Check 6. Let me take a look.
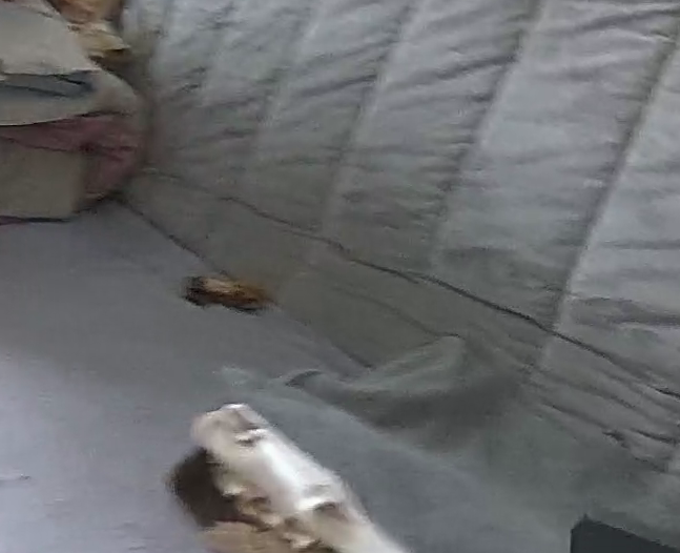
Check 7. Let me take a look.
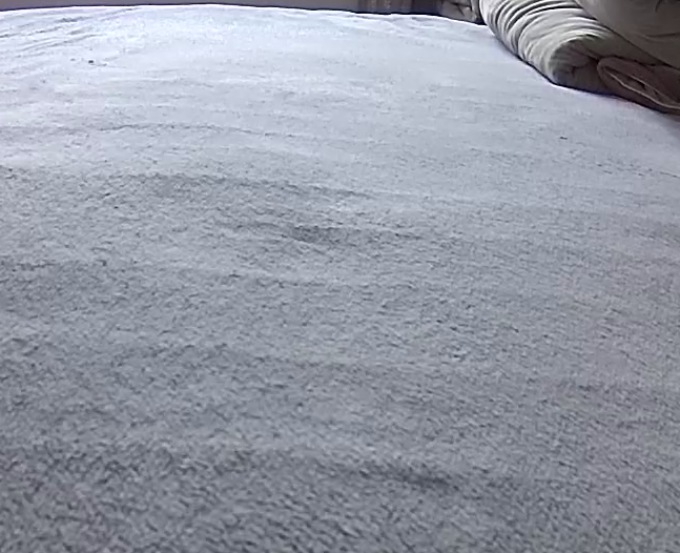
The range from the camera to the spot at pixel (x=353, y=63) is 838 mm.
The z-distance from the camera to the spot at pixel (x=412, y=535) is 172 mm.
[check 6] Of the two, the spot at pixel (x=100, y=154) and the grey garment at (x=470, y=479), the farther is the spot at pixel (x=100, y=154).
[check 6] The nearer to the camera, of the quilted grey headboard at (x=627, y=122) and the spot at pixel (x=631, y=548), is the spot at pixel (x=631, y=548).
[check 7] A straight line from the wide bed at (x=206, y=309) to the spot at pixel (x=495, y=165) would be 285 mm long.
